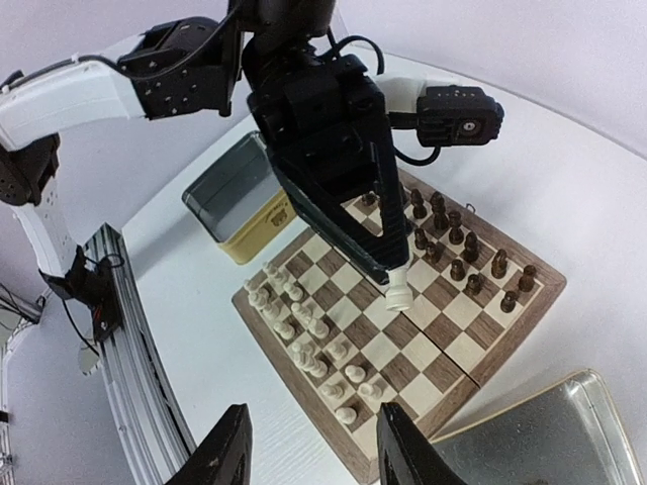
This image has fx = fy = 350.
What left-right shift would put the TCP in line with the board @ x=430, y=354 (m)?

Right by 0.113 m

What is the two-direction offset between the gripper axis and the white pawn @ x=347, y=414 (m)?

Right by 0.032 m / down by 0.196 m

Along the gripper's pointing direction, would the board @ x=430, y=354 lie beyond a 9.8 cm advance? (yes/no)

Yes

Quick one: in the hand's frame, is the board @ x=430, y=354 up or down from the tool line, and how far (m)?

Down by 0.148 m

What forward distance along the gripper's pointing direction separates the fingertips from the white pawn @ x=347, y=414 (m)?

About 0.140 m

